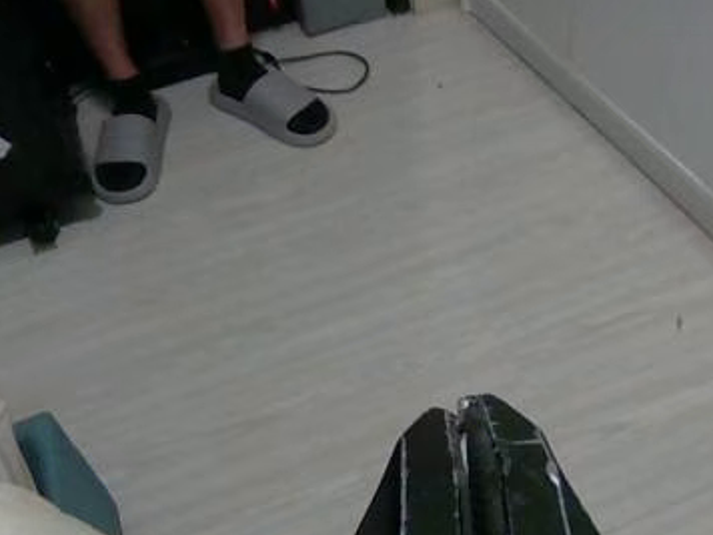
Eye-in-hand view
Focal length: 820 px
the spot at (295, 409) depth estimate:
98.2 cm
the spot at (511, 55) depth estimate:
145.6 cm
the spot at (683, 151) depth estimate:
109.2 cm
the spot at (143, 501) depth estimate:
92.5 cm
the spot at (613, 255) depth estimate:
109.9 cm
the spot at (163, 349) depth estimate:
107.9 cm
